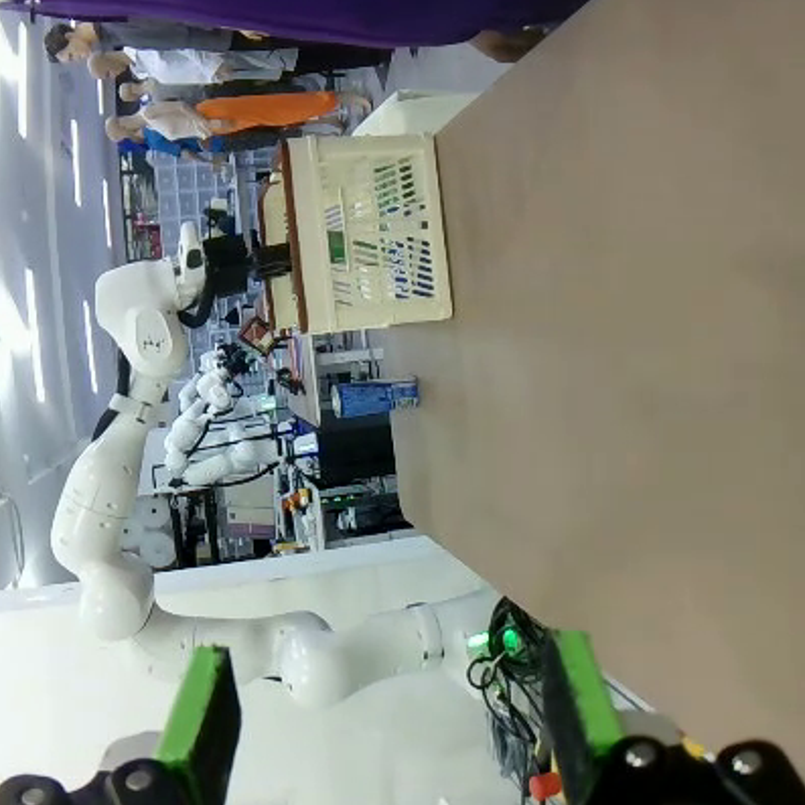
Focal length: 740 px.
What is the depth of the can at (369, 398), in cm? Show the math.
True size ≈ 12.4 cm
Opposite edges: (332, 401), (417, 395)
Size in pixels = √((417 - 332)² + (401 - 395)²) = 85 px
Depth = focal length × true size / size in pixels = 740 × 12.4 / 85 = 108.0 cm
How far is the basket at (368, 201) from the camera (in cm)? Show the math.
True size ≈ 23.1 cm
Opposite edges: (357, 138), (381, 326)
Size in pixels = √((381 - 357)² + (326 - 138)²) = 190 px
Depth = focal length × true size / size in pixels = 740 × 23.1 / 190 = 90.0 cm
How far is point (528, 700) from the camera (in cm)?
101.2
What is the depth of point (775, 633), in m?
0.39
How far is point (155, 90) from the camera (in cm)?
339.3
